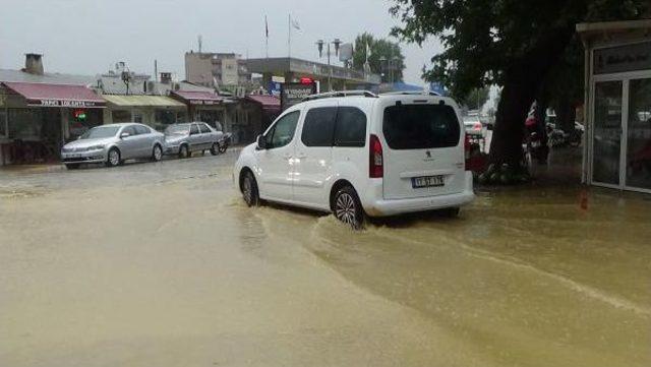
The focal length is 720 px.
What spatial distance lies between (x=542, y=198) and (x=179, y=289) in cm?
747

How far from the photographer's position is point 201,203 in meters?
12.8

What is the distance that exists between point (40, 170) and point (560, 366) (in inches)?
874

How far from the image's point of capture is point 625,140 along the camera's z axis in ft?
41.4

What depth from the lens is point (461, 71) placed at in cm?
1484

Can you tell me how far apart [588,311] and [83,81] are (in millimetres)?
31015

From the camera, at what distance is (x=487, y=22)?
536 inches

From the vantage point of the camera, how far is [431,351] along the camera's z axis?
4.90 meters

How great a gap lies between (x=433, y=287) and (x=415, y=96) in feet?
11.5

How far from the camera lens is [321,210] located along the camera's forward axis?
10.2m

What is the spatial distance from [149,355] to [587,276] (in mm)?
4098

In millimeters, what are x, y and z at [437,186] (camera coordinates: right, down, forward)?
(1467, 40, 9391)

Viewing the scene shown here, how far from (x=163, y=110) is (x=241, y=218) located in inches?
1070

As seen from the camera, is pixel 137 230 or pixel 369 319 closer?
pixel 369 319

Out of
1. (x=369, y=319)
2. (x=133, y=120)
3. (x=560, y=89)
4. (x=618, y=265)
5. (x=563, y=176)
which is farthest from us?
(x=133, y=120)

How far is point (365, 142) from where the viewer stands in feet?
29.5

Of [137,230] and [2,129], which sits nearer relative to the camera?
[137,230]

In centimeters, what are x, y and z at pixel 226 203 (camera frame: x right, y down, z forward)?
(-173, 36, 1257)

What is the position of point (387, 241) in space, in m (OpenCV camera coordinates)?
(0.73, 0.69, 8.51)

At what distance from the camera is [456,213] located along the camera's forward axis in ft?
33.3

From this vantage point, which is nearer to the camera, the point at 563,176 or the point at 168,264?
the point at 168,264

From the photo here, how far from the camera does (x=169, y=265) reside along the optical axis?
25.2 ft

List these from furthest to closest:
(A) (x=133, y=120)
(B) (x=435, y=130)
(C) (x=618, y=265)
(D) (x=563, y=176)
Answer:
(A) (x=133, y=120)
(D) (x=563, y=176)
(B) (x=435, y=130)
(C) (x=618, y=265)
